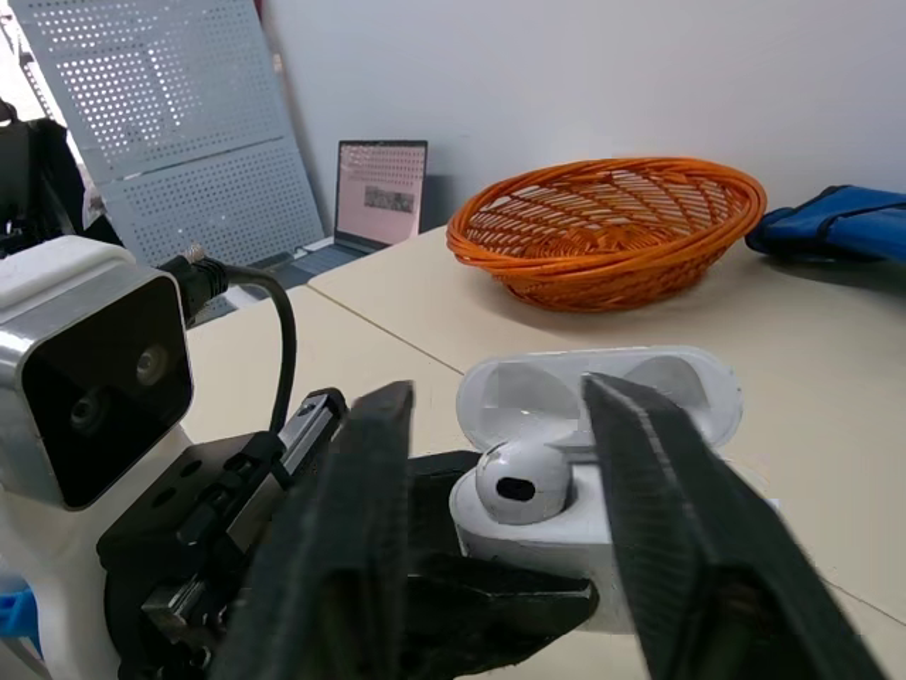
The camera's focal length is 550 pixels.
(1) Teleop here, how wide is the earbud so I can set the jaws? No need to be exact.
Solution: Approx. 2 centimetres
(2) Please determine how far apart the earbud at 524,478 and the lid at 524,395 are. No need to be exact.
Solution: Approx. 2 centimetres
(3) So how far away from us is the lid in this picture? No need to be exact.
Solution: Approx. 13 centimetres
